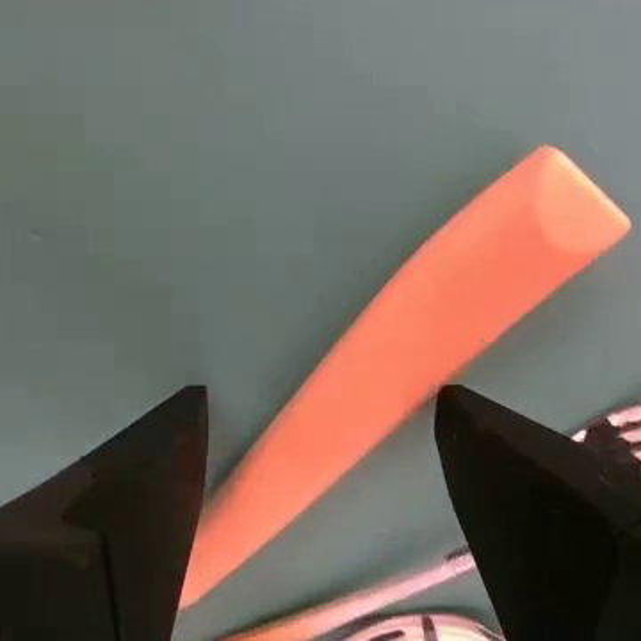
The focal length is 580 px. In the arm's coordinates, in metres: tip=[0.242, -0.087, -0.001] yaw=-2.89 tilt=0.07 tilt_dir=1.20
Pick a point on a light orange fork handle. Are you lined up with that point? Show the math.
Light orange fork handle: at (401, 387)
Spot straight below the gripper: (337, 409)
Gap right in the picture ≈ 0.012 m
Gap up in the picture ≈ 0.005 m
Picture right, in the arm's axes = (cos(yaw), sin(yaw)) = (cos(-2.89), sin(-2.89)) = (-0.969, -0.249)
Picture up, in the arm's axes = (-sin(yaw), cos(yaw)) = (0.249, -0.969)
Move = gap right × picture right + gap up × picture up = 0.012 × (-0.969, -0.249) + 0.005 × (0.249, -0.969) = (-0.010, -0.008) m
New position = tip + move = (0.242, -0.087) + (-0.010, -0.008) = (0.232, -0.095) m
Distance to move = √((-0.010)² + (-0.008)²) = 0.013 m
Lined up (within 0.02 m)? 0.013 < 0.02, so yes
